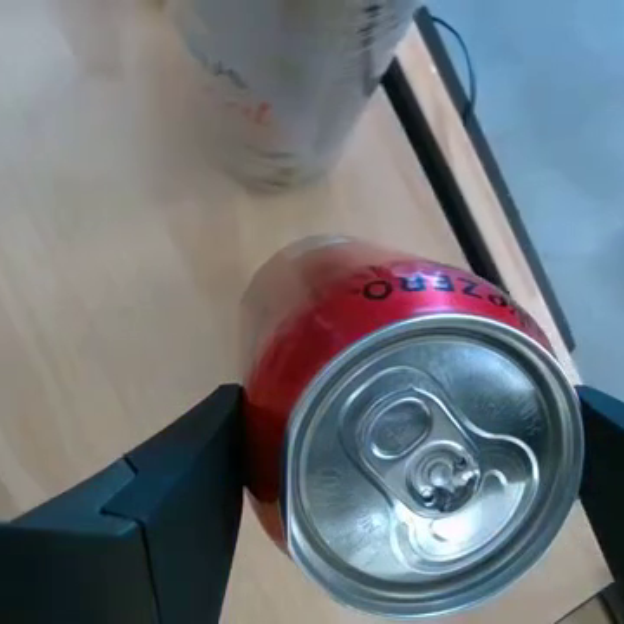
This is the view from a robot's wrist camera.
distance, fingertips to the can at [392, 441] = 1.8 cm
